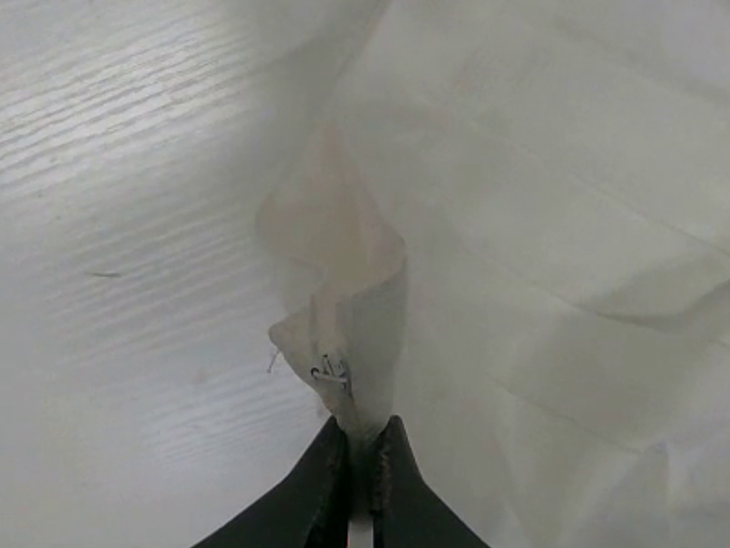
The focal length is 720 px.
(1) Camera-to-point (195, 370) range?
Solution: 0.274 m
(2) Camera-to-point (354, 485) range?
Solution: 0.101 m
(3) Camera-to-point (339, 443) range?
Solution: 0.123 m
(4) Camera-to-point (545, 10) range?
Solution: 0.252 m
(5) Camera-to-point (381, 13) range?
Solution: 0.247 m
